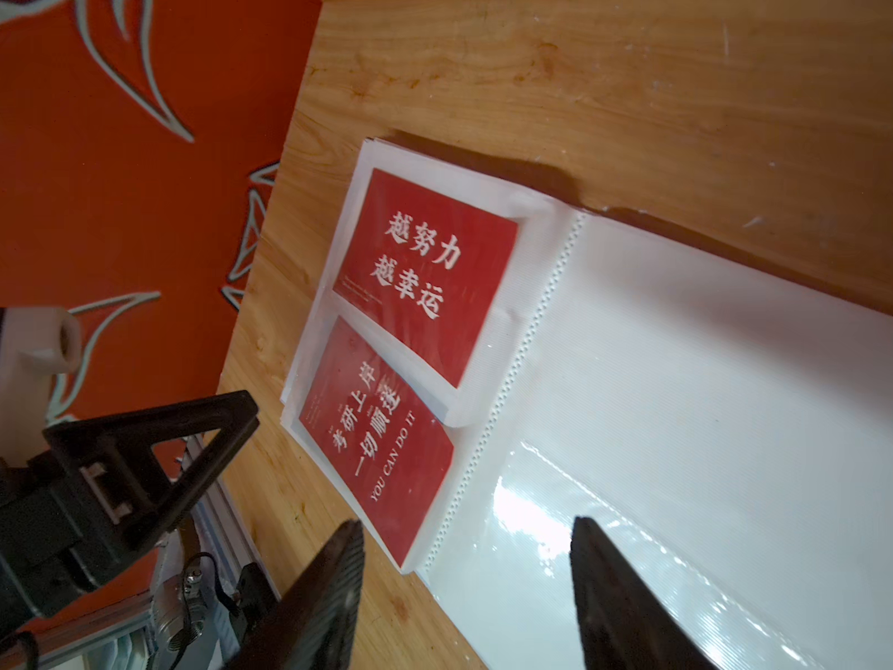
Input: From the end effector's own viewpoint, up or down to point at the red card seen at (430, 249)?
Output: up
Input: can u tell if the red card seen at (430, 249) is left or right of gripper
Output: left
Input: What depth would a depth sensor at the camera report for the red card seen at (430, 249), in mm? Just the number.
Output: 249
